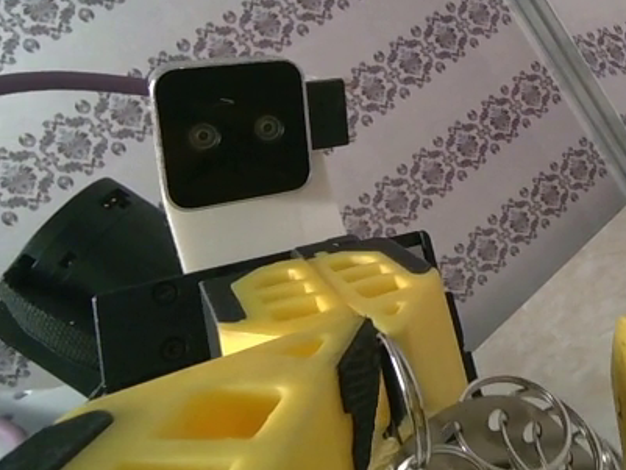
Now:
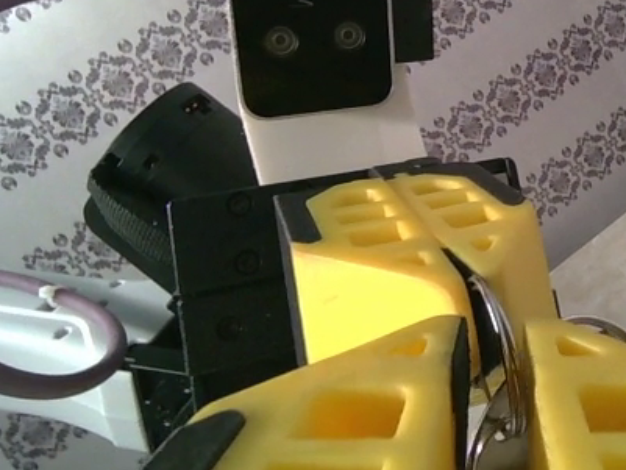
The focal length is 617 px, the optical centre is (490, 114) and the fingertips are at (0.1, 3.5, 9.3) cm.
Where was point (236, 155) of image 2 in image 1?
[159, 246]
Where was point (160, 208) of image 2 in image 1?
[79, 305]
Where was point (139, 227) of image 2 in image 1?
[56, 327]
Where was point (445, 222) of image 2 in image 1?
[359, 293]
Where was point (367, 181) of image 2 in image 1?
[289, 262]
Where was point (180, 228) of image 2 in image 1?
[105, 321]
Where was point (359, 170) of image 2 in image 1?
[282, 252]
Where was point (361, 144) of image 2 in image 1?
[283, 227]
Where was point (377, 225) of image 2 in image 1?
[297, 301]
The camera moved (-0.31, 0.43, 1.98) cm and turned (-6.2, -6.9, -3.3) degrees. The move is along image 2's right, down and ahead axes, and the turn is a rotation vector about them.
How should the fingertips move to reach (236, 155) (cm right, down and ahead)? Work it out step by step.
In image 1: (159, 246)
Lens distortion: small, but the point shifts too little to triangulate reliably
Depth by eye ≈ 23.3 cm
Right of the camera = (x − centre x) × depth ÷ focal length = (236 − 490) × 23.3 ÷ 617 = -9.6 cm
Down from the camera = (y − centre y) × depth ÷ focal length = (155 − 114) × 23.3 ÷ 617 = 1.5 cm
Offset = (right, down, depth) − fingertips = (-9.6, 1.5, 23.3) − (0.1, 3.5, 9.3) = (-9.7, -2.0, 14.0) cm
If I closed now, would that point be between the fingertips? no
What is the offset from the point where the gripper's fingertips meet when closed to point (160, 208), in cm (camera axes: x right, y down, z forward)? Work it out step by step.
In image 1: (79, 305)
Lens distortion: too large to triangulate
Depth by eye ≈ 21.8 cm
Right of the camera ≈ -11.8 cm
Down from the camera ≈ 3.4 cm
Offset = (right, down, depth) − fingertips = (-11.8, 3.4, 21.8) − (0.1, 3.5, 9.3) = (-11.9, -0.1, 12.5) cm
If I closed now, would that point be between the fingertips? no
